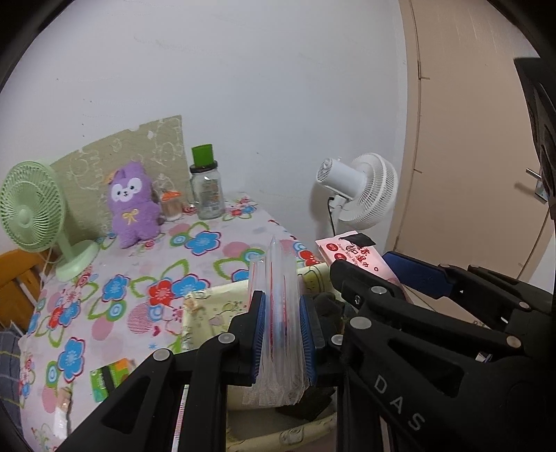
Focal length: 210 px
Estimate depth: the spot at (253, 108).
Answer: Close to 56.8 cm.
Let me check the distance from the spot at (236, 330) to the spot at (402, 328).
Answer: It comes to 6.5 cm.
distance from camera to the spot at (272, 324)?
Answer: Estimated at 12.0 cm.
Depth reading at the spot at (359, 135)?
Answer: It's 81.2 cm away.
